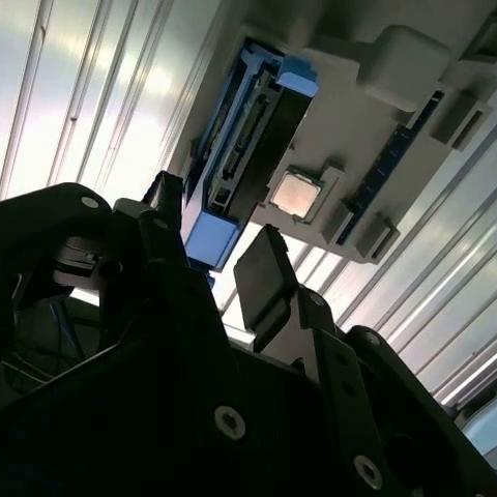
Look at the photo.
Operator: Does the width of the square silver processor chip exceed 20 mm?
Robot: Yep.
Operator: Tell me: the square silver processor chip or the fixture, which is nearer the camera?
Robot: Pretty sure it's the fixture.
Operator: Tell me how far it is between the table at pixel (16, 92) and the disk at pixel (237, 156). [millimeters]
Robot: 230 mm or so.
